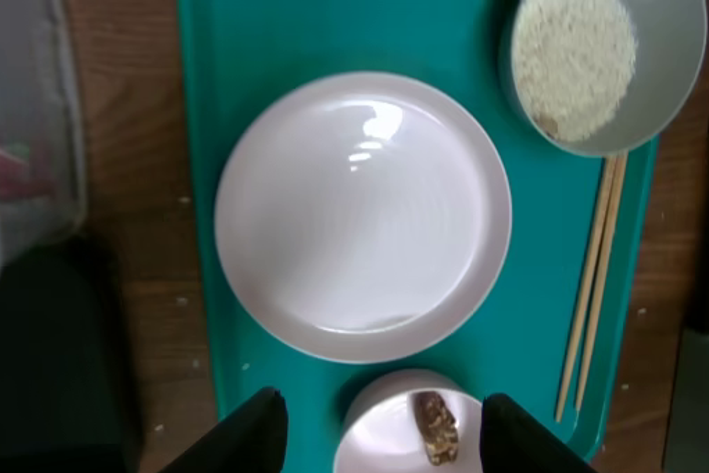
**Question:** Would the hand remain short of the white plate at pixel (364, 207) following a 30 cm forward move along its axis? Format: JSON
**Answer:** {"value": false}

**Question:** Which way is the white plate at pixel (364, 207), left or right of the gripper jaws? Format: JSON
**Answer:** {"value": "left"}

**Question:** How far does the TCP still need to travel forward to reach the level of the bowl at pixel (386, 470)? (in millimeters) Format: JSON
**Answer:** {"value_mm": 164}

